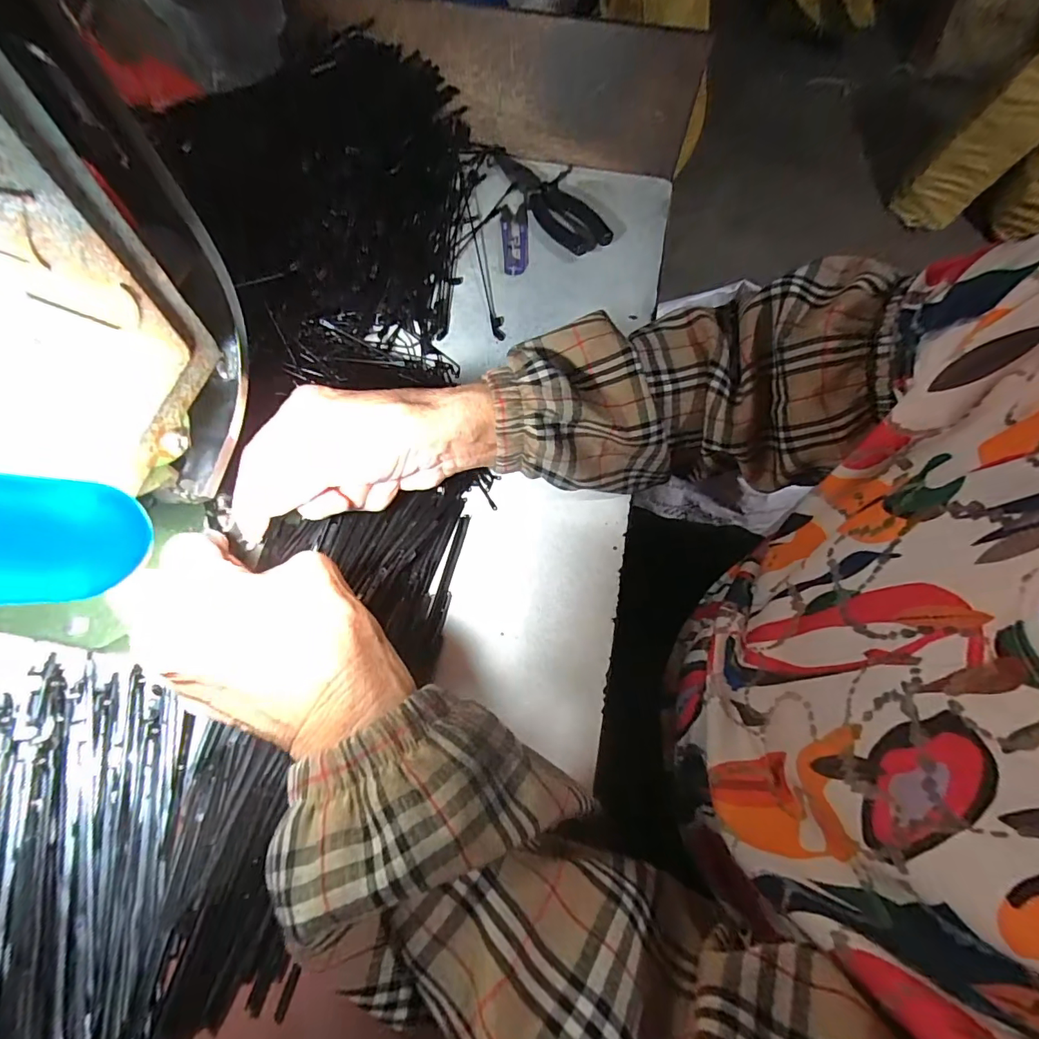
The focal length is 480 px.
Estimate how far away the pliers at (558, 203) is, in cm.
47.6
